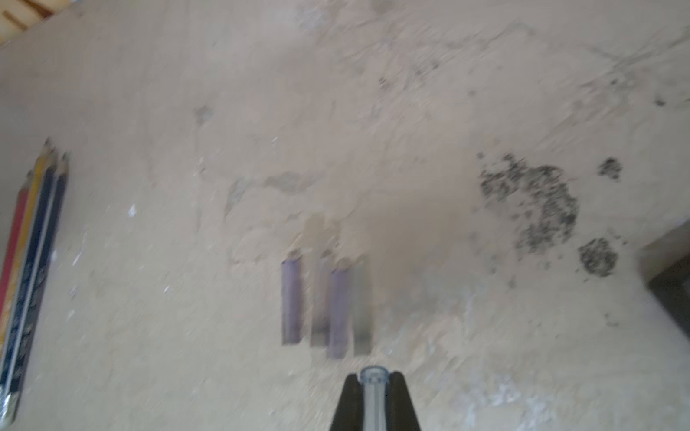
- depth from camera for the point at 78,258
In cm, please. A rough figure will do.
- Along the camera's viewing axis, the point at 78,258 is 23 centimetres out.
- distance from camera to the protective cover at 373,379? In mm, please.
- Looking through the camera, the protective cover at 373,379 is about 98 millimetres away.
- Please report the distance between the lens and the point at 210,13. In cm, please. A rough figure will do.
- Measured from the camera, the point at 210,13 is 26 centimetres away.
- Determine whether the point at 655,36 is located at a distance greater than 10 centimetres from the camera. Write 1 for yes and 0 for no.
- 1
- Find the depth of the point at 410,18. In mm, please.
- The distance from the camera to the point at 410,18 is 212 millimetres.
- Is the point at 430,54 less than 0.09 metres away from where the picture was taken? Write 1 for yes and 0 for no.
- 0
